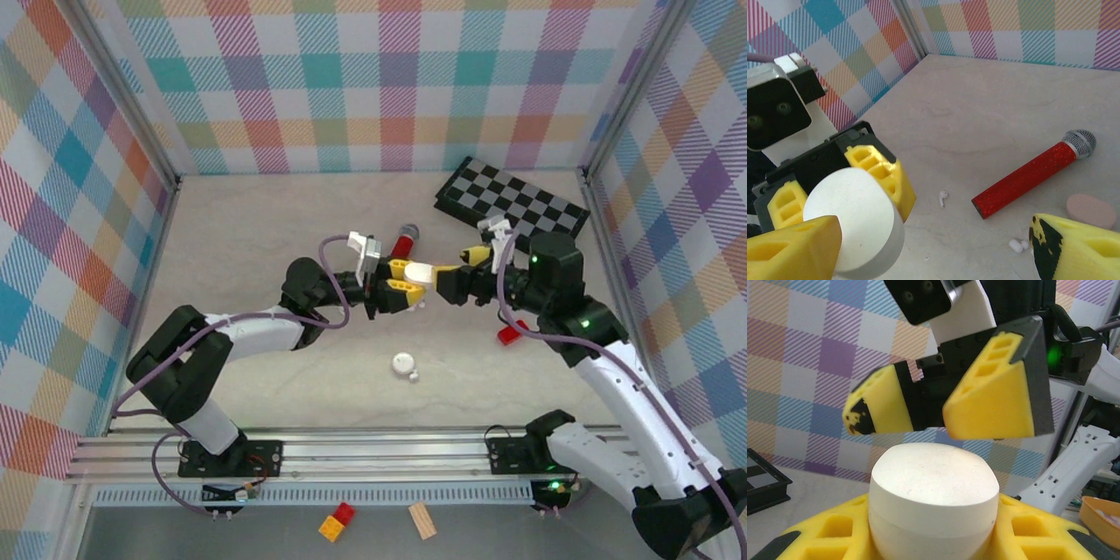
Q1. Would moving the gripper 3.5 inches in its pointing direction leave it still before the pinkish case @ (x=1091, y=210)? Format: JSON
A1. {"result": true}

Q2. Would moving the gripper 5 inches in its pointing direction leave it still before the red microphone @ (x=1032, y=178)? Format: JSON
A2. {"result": true}

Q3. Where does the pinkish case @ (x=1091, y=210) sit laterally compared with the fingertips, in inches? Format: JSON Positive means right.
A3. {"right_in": 8.8}

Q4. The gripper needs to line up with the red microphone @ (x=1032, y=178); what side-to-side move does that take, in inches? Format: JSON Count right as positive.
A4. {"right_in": 6.5}

